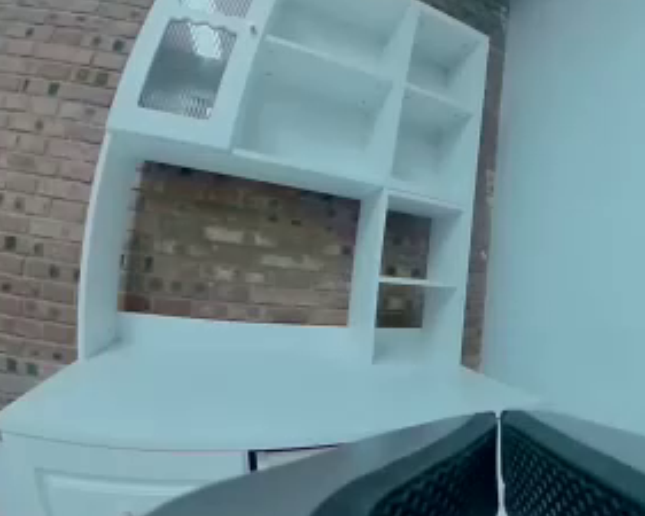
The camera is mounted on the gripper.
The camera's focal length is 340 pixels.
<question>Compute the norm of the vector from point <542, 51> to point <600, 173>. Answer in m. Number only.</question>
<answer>0.683</answer>
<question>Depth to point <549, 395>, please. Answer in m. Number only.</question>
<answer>0.929</answer>
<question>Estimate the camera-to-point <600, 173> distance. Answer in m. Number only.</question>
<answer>0.795</answer>
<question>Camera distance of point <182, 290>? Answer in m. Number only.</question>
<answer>1.130</answer>
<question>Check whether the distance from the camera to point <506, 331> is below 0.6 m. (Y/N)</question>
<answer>N</answer>
